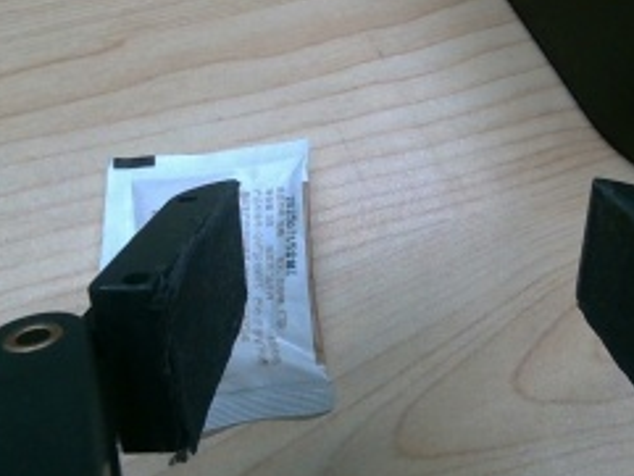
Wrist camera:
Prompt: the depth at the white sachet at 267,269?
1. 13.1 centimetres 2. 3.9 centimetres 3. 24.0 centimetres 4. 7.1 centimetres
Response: 1. 13.1 centimetres

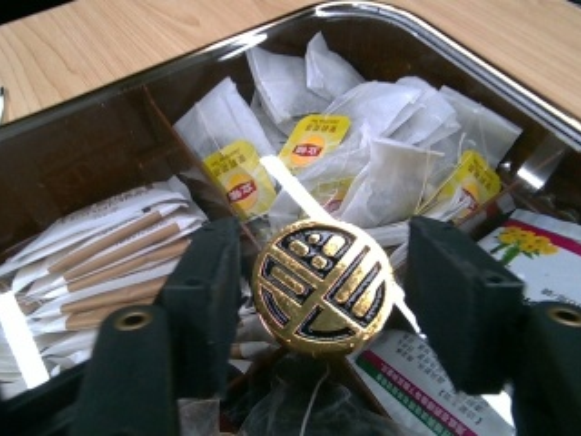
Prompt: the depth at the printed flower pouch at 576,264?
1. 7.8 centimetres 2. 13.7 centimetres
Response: 2. 13.7 centimetres

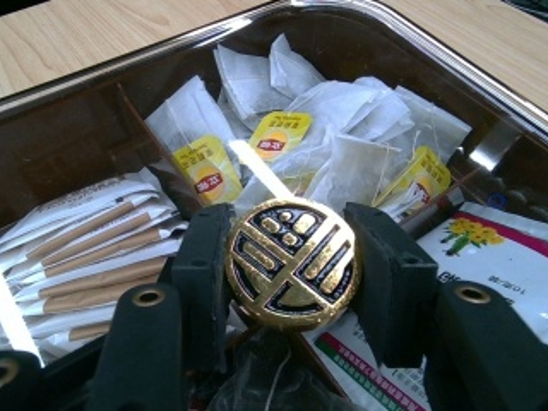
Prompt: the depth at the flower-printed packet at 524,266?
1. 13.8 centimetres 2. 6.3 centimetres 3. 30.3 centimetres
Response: 1. 13.8 centimetres

